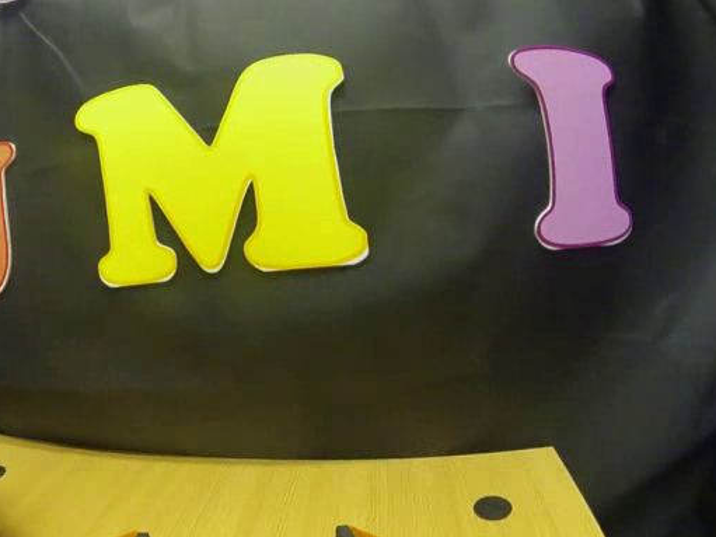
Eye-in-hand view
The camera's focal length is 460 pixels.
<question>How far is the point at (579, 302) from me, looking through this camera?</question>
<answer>54.7 centimetres</answer>
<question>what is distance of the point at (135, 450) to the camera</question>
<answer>62.0 centimetres</answer>
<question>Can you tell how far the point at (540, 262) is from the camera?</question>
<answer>53.3 centimetres</answer>
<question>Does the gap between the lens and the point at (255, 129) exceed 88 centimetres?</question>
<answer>no</answer>
